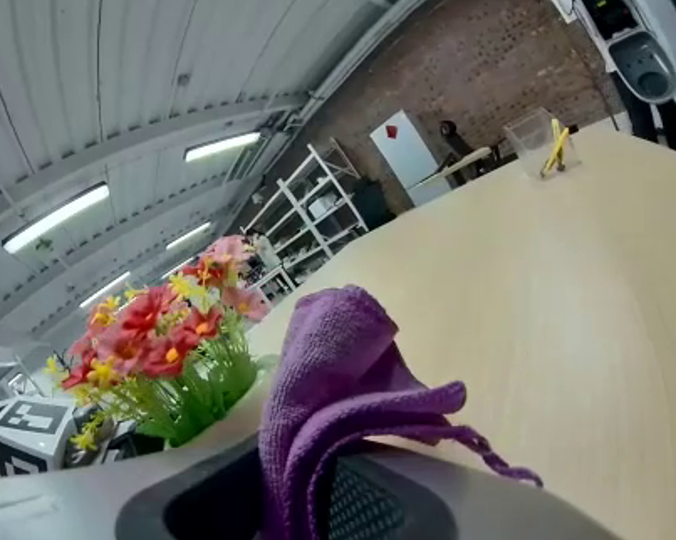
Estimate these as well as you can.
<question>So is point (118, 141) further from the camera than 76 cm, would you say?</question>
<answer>Yep</answer>
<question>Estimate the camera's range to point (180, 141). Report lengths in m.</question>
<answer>2.669 m</answer>
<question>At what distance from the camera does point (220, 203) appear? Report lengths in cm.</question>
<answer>516.0 cm</answer>
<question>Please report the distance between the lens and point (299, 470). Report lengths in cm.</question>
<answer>7.5 cm</answer>
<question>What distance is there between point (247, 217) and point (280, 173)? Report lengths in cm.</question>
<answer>125.2 cm</answer>
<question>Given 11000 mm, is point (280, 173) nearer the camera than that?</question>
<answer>Yep</answer>
